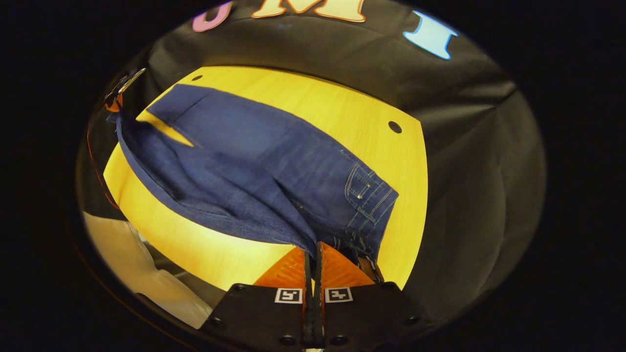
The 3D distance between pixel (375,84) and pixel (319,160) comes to 45.3 centimetres.
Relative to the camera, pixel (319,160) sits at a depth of 35.3 centimetres.
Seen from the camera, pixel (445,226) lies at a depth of 48.4 centimetres.
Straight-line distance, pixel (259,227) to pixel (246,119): 30.3 centimetres.
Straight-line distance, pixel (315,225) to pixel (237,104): 42.8 centimetres.
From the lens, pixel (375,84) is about 47.7 centimetres away.
